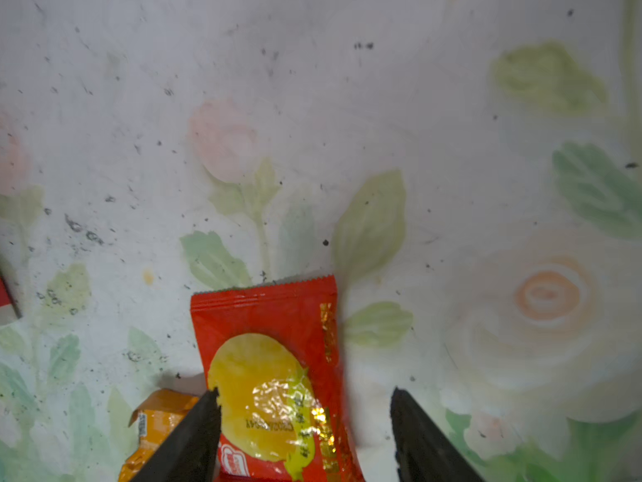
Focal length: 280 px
| claw alignment to the small orange packet at [155, 432] (inches; positive means right and up) | (-3.3, -2.8) |
| the red packet at [272, 362] horizontal side vs hand | left |
| gripper approach offset of the small orange packet at [155, 432] (inches) | 1.5 |
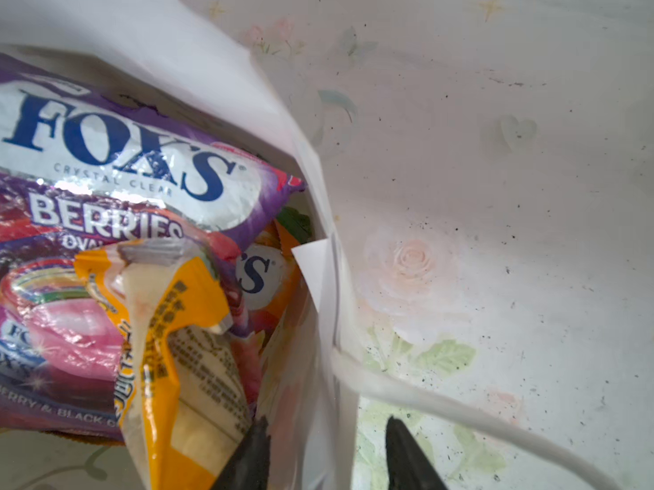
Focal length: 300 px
| claw alignment to the purple snack packet at [93, 178] (inches; positive means right and up) | (-3.0, +2.6) |
| the small orange packet at [176, 353] horizontal side vs hand | left |
| gripper approach offset of the purple snack packet at [93, 178] (inches) | 1.6 |
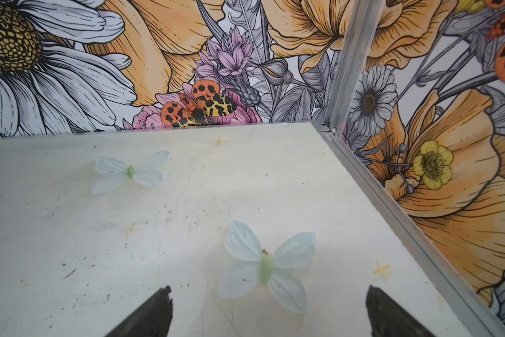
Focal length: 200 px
| gripper approach offset of the pale butterfly at [267, 265] (inches) | 3.5 |
